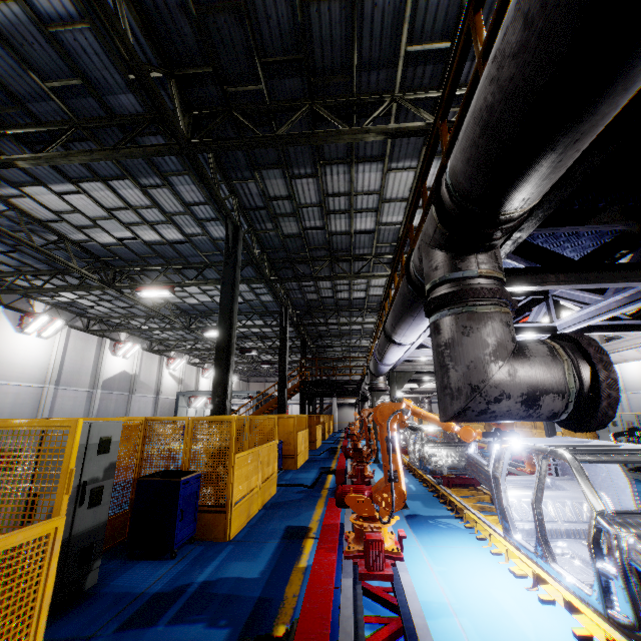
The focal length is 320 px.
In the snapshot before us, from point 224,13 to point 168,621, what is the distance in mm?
9203

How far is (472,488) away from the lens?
31.6ft

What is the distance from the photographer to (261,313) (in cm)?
2233

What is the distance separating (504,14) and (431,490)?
1061cm

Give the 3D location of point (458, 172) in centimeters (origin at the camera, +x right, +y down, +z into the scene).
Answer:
(67, -72, 157)

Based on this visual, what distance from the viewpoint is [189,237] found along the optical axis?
13008mm

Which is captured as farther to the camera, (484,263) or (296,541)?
(296,541)

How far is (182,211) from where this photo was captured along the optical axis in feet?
37.2

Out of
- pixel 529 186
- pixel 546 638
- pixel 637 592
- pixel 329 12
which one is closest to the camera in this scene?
pixel 529 186

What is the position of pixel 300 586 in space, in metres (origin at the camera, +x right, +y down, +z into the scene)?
(-0.27, 3.67, 4.42)

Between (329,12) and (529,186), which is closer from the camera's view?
(529,186)

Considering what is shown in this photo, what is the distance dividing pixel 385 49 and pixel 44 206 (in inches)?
460

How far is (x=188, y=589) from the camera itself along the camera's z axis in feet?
14.3

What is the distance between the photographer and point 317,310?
21.9 metres

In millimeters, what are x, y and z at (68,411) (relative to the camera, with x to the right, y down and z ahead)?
(-16787, 6041, 21359)

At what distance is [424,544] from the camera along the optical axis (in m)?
5.81

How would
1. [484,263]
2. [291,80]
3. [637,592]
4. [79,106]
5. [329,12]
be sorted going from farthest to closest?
[79,106] > [291,80] > [329,12] > [637,592] > [484,263]

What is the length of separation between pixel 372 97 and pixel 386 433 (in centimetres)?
703

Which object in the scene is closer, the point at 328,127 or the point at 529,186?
the point at 529,186

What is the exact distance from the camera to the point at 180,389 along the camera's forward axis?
116 feet

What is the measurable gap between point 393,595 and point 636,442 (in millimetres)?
3997

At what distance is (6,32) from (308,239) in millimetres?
9250

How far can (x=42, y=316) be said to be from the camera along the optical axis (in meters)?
18.7
